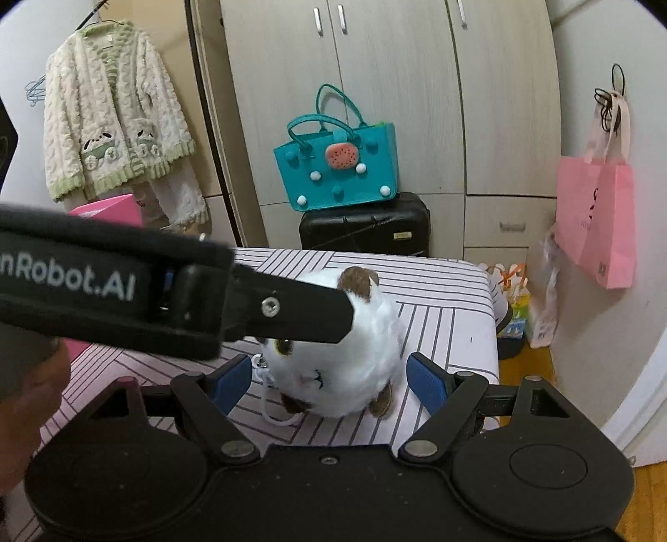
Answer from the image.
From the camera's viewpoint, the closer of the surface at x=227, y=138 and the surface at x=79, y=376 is the surface at x=79, y=376.
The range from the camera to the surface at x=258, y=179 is 99.5 centimetres.
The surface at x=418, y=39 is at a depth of 64.5 centimetres.
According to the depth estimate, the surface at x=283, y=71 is 77.5 centimetres from the camera.
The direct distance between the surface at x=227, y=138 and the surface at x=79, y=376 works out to 110.9 centimetres.
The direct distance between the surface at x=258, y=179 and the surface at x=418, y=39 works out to 69.5 centimetres.
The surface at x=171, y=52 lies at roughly 83.6 centimetres from the camera.
